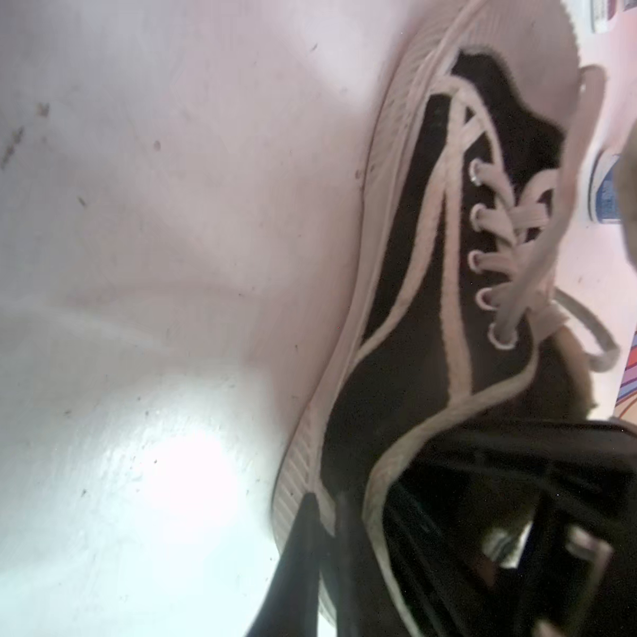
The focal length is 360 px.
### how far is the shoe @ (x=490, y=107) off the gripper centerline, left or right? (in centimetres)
6.2 cm to the right

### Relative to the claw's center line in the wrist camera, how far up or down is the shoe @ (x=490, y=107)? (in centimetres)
9.2 cm up

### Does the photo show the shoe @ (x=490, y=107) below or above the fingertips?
above

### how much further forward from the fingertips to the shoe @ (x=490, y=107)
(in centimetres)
~8.8 cm

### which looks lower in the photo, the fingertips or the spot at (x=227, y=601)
the spot at (x=227, y=601)

